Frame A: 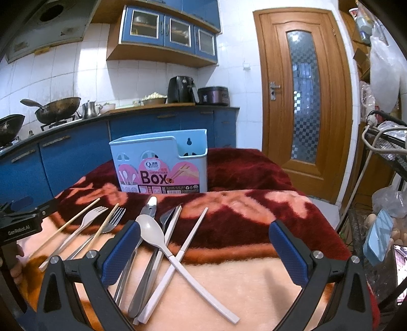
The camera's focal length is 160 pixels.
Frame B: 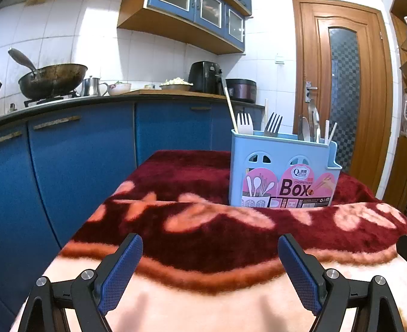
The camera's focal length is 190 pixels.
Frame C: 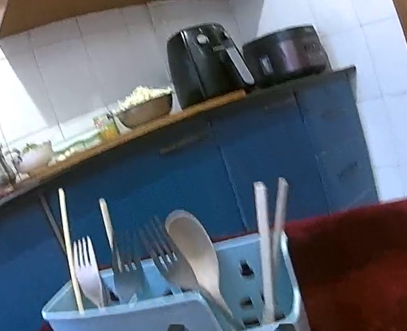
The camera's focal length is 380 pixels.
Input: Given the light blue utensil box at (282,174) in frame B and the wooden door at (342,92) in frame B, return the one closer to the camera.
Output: The light blue utensil box
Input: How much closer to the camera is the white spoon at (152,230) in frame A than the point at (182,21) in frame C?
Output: 1409 mm
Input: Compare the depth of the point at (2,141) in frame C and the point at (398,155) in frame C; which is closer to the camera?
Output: The point at (2,141) in frame C
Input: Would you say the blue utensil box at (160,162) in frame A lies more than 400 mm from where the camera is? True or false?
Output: False
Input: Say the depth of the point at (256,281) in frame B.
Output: 135 mm
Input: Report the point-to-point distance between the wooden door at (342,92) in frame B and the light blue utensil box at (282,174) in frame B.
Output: 1433 mm
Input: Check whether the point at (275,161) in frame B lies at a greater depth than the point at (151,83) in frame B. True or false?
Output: False
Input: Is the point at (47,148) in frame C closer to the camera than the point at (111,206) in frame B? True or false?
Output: False
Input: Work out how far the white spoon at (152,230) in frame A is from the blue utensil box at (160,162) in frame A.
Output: 125 mm
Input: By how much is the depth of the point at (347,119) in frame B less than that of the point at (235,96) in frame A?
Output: 322 mm
